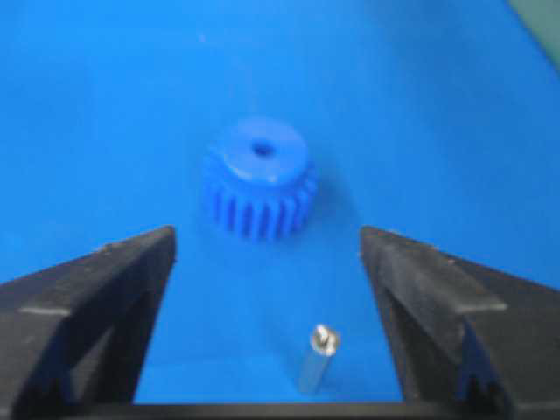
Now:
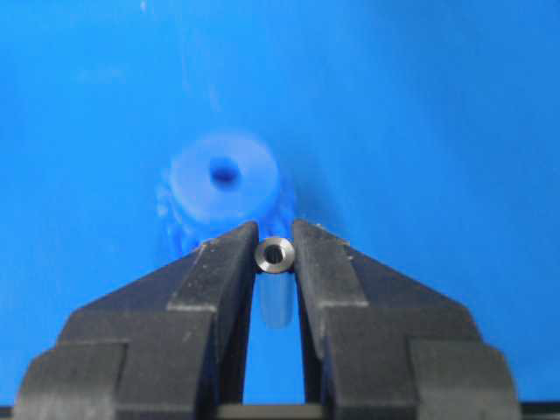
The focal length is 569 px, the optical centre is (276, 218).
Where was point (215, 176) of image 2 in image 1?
[255, 150]
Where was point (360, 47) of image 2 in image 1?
[377, 78]
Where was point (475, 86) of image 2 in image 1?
[473, 116]
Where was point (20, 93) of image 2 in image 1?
[91, 86]
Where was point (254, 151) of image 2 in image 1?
[287, 136]
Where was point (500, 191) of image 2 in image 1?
[491, 198]
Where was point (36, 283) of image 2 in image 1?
[94, 229]
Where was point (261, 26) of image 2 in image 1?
[295, 55]
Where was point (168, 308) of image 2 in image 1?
on the gripper
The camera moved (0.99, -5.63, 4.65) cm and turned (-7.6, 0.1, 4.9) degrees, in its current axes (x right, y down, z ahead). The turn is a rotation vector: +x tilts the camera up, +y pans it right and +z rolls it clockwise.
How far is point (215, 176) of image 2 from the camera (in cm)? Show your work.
In image 1: (255, 150)
Lens distortion: small
Without the rotation = (255, 150) rotated by (7.6, -0.1, -4.9) degrees = (244, 74)
Shift in y = 74 - 176 = -102 px
Pixels from centre = 74 - 218 = -144 px
Depth = (focal length * move down - pixels from centre * move ahead) / shift = (569 * (-5.63) - (-144) * 4.65) / (-102) = (-3203.47 - (-669.6)) / (-102) = -2533.87 / (-102) = 24.8 cm
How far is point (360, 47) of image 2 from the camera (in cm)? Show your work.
In image 1: (377, 78)
Lens distortion: small
Without the rotation = (377, 78) rotated by (7.6, -0.1, -4.9) degrees = (364, -14)
Shift in y = -14 - 47 = -61 px
Pixels from centre = -14 - 218 = -232 px
Depth = (focal length * move down - pixels from centre * move ahead) / shift = (569 * (-5.63) - (-232) * 4.65) / (-61) = (-3203.47 - (-1078.8)) / (-61) = -2124.67 / (-61) = 34.8 cm
